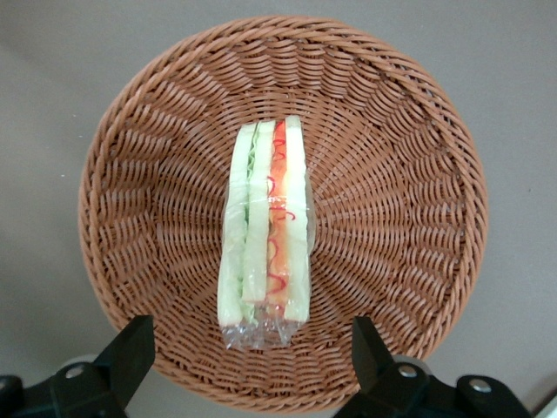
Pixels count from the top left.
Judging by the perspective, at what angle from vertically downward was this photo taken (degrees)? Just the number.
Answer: 10
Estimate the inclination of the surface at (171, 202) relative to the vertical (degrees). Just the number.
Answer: 85
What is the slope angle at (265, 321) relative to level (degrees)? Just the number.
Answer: 5
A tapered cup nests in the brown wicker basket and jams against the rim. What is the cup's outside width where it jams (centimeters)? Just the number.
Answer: 27.1
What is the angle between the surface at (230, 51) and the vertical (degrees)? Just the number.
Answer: 27
